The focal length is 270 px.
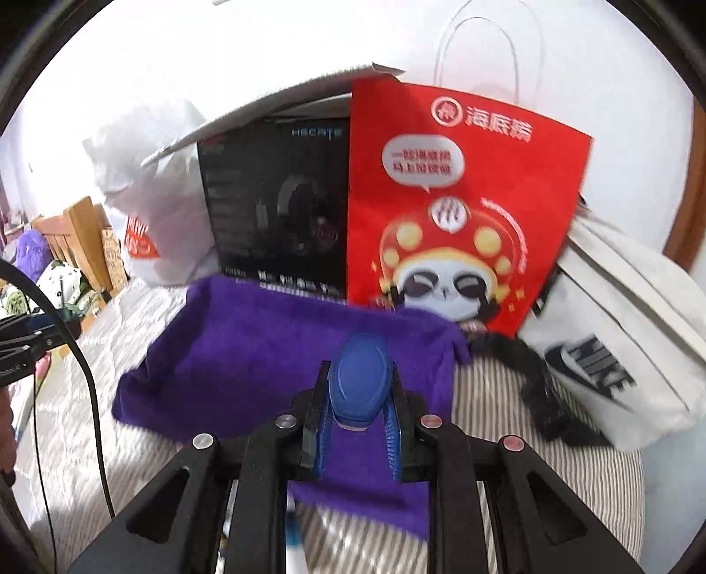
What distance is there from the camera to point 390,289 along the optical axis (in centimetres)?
30.8

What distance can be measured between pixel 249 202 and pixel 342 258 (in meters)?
0.138

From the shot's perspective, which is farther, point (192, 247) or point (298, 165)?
point (192, 247)

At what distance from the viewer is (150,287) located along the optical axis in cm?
38.0

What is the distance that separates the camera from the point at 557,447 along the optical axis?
0.680 feet

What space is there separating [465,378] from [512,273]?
0.129 metres

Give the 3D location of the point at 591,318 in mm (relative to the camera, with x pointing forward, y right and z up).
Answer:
(208, 246, -19)

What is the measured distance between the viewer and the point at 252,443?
6.2 cm

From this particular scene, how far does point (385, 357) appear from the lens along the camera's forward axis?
3.96 inches

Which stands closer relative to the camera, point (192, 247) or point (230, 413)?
point (230, 413)

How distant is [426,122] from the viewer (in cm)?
19.2

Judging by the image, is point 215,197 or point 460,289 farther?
point 215,197

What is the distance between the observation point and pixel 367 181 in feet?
0.796

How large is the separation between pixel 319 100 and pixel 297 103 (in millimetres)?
26

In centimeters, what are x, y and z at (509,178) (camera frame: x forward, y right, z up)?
(20.1, 13.7, 11.0)

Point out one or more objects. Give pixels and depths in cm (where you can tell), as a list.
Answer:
- white Nike bag (618, 353)
- red panda bag (459, 212): 23.6 cm

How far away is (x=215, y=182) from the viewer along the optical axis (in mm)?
293

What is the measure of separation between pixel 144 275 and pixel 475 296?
49.9 cm
